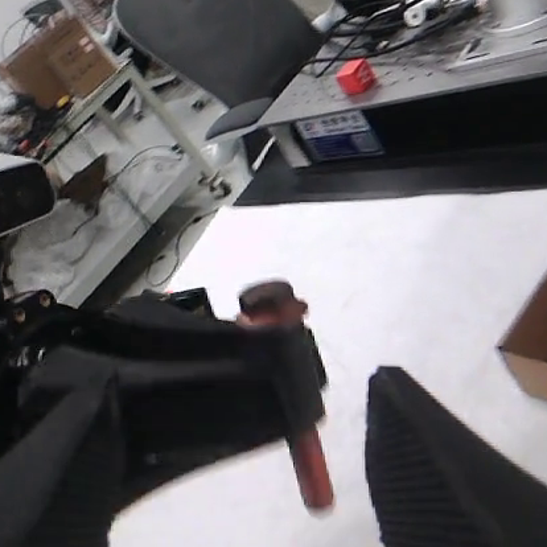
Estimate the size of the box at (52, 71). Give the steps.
Physical span ≈ 30.8 cm
Endpoints: (26, 93), (92, 39)
Apparent span = √((92 - 26)² + (93 - 39)²) = 85 px
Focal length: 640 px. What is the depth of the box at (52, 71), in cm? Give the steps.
Distance from the camera = focal length · physical span / apparent span = 640 · 30.8 / 85 = 231.9 cm
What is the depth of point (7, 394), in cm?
22.5
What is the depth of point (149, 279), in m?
2.601
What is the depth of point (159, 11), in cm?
154.8
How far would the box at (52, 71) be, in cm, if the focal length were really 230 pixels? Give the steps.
Distance from the camera = focal length · physical span / apparent span = 230 · 30.8 / 85 = 83.3 cm
